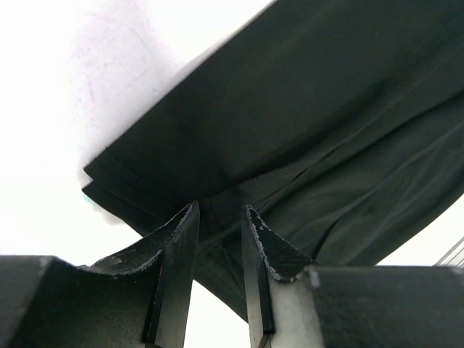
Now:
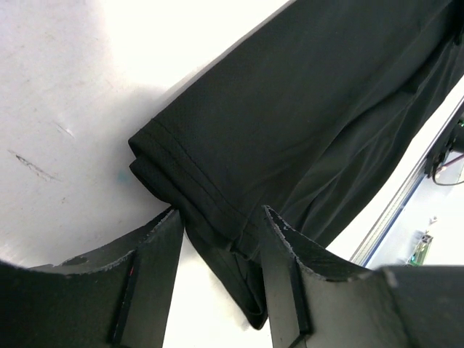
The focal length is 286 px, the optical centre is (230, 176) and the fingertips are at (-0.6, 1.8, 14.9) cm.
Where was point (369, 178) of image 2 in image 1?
[428, 196]
